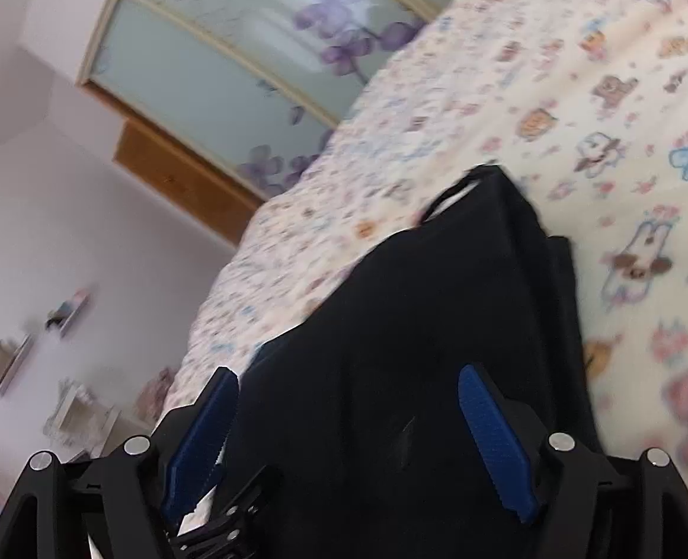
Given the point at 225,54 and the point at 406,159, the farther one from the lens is the point at 225,54.
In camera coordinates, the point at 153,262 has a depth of 112.2 inches.
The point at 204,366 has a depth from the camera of 29.6 inches.
